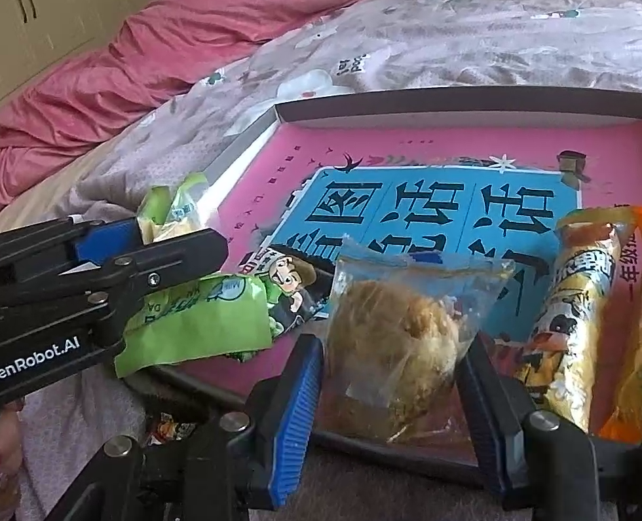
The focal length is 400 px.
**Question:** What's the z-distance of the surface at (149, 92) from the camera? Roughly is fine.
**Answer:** 63 cm

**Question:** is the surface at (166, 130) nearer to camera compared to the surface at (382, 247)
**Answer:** No

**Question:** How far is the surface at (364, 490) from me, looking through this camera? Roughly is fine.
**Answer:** 12 cm

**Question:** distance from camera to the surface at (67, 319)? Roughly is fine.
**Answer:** 10 cm

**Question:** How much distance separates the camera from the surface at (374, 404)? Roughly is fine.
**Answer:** 9 cm

